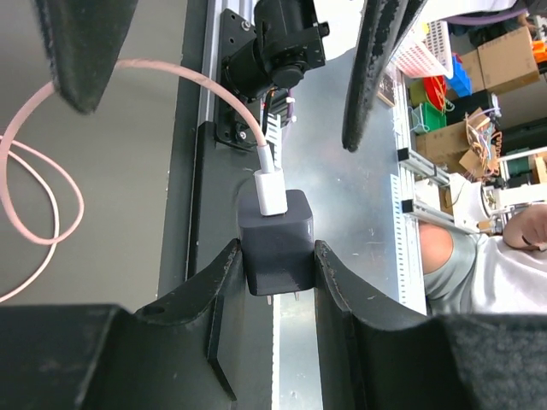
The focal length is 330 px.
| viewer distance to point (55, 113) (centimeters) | 29.5 |
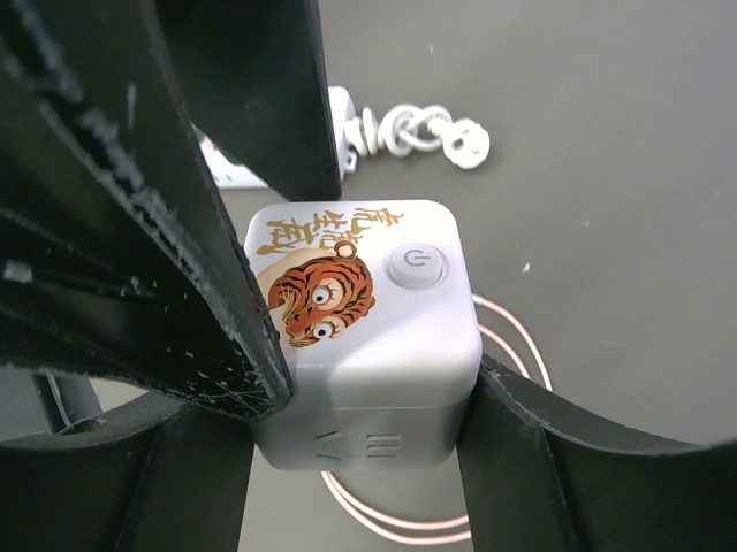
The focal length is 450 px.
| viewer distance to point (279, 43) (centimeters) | 11.3 |
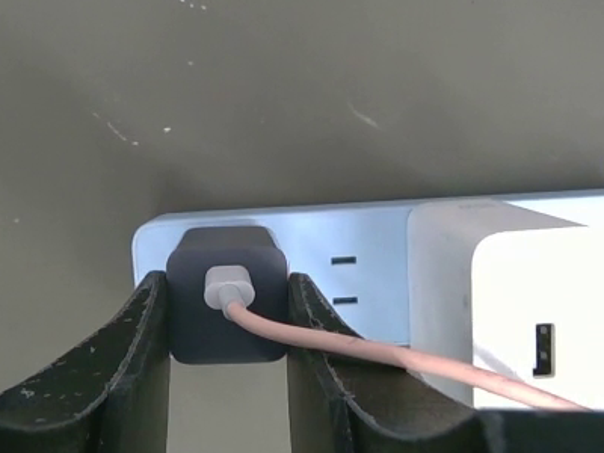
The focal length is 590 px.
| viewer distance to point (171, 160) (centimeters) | 20.2 |
